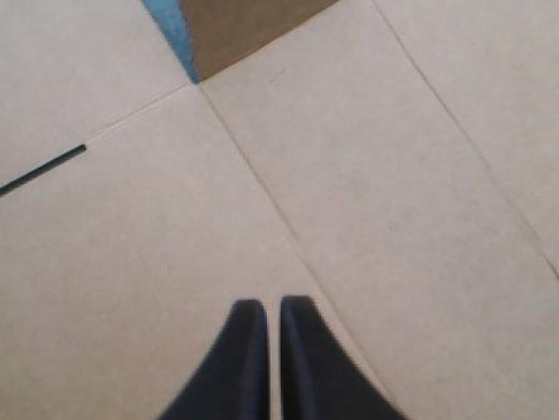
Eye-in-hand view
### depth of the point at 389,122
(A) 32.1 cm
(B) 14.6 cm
A

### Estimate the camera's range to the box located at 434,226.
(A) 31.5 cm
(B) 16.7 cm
A

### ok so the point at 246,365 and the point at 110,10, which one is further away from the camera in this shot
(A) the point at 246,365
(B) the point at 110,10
B

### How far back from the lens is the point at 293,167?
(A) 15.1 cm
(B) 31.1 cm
B

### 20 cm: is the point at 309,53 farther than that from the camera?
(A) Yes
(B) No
A

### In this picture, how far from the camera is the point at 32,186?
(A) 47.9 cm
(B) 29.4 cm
B

